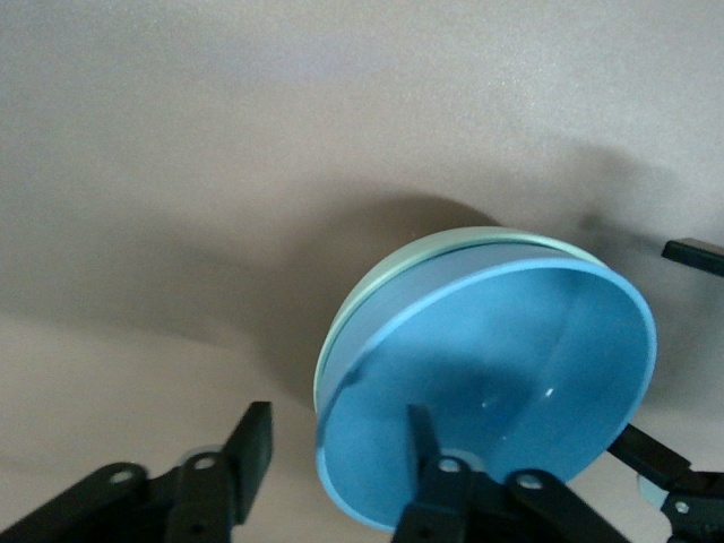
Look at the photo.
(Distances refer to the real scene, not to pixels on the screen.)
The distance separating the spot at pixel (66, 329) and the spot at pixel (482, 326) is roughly 20 cm.
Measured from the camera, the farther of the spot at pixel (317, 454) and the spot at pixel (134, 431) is the spot at pixel (134, 431).
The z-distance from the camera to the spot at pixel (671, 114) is 19 cm.
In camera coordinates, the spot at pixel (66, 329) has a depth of 21 cm.
